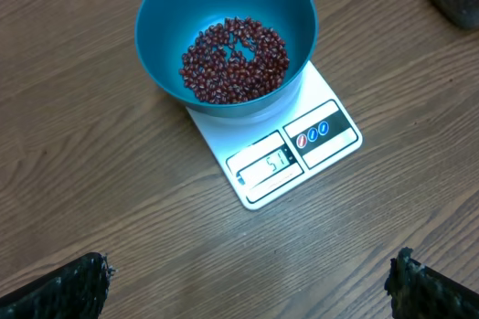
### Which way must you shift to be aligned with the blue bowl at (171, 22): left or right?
My answer: left.

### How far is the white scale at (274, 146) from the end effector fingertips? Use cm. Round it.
I'd put it at 24 cm.

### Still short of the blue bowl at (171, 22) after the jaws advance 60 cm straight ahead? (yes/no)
No.

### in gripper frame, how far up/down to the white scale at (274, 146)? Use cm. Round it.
Go 5 cm down.

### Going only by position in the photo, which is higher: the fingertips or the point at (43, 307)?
In the photo, the fingertips appear higher than the point at (43, 307).

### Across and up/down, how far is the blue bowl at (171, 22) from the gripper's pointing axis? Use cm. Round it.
Move 9 cm left and 7 cm up.

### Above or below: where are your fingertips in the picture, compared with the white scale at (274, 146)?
The fingertips appear below the white scale at (274, 146) in the picture.

